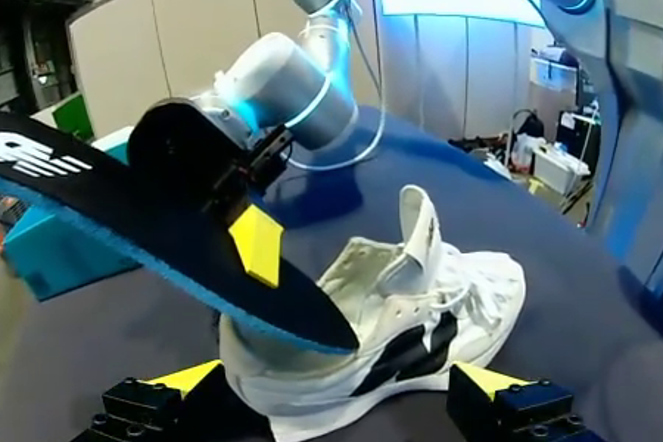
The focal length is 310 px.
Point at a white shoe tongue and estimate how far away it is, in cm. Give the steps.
Location: (408, 274)
Opposite edges: (402, 294), (428, 195)
Apparent size = √((428 − 402)² + (294 − 195)²) = 102 px
Real size ≈ 6.1 cm
Distance from the camera = focal length × real size / apparent size = 310 × 6.1 / 102 = 18.5 cm
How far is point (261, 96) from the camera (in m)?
0.314
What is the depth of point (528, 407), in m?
0.062
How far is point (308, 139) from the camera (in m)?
0.377
